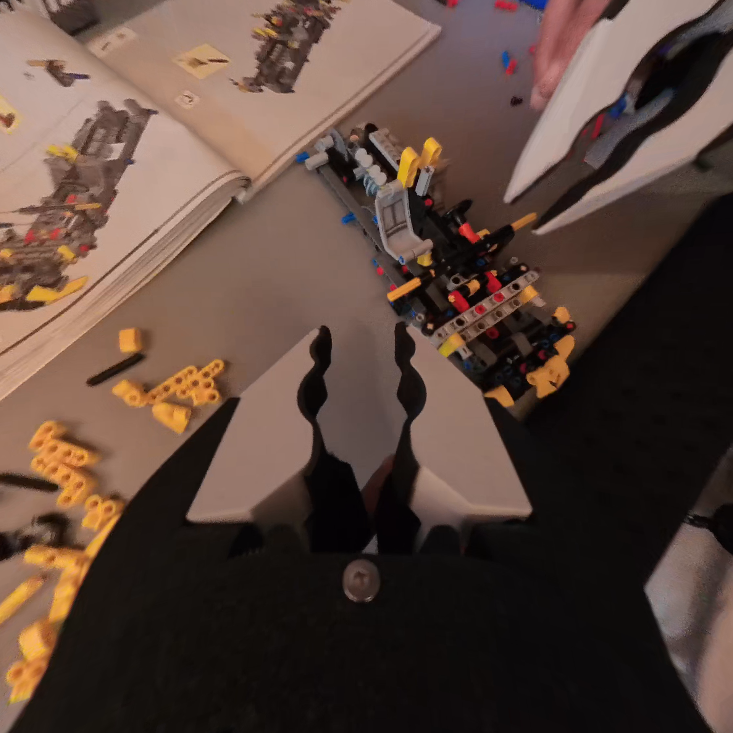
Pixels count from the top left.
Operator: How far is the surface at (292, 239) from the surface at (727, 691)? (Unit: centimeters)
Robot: 36.0
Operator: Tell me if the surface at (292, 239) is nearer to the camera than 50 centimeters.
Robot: Yes
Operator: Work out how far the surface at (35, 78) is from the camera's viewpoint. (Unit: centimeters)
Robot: 20.6
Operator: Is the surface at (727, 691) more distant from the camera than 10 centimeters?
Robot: Yes
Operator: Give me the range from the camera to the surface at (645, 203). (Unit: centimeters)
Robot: 26.7
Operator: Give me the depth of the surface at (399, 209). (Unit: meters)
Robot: 0.201
